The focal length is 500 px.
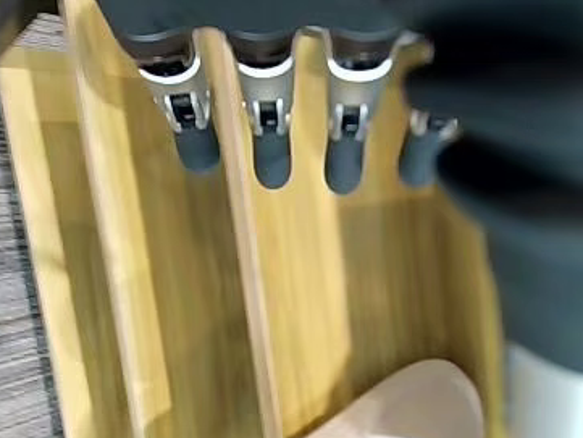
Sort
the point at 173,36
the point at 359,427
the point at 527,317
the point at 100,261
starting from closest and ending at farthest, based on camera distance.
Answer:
the point at 527,317, the point at 173,36, the point at 359,427, the point at 100,261

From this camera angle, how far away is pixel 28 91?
0.555m

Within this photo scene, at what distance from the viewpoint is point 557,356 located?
0.064 meters

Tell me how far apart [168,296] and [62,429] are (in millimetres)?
338

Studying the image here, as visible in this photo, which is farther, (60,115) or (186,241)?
(60,115)

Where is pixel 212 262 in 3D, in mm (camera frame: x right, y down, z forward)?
(-71, 41, 461)

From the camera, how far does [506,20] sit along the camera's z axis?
0.174 ft

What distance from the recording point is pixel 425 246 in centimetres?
40.6

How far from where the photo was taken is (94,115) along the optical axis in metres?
0.408

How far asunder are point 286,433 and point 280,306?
0.076 meters

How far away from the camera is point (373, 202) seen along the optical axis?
36.7cm

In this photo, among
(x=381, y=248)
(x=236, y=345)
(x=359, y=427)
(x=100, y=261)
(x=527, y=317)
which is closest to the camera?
(x=527, y=317)

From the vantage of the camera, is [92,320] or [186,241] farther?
[92,320]

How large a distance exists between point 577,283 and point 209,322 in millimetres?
422

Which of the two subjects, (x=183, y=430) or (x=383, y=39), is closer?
(x=383, y=39)

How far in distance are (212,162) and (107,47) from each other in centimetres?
28.4

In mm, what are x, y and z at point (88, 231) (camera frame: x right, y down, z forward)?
(-220, 17, 576)

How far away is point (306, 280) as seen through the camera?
31.4 centimetres

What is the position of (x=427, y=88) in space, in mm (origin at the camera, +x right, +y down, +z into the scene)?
(18, -17, 67)

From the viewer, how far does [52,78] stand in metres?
0.567

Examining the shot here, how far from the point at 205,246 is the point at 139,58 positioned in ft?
1.166

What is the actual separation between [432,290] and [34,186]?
1.379 ft

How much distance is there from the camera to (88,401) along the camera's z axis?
1.866 feet
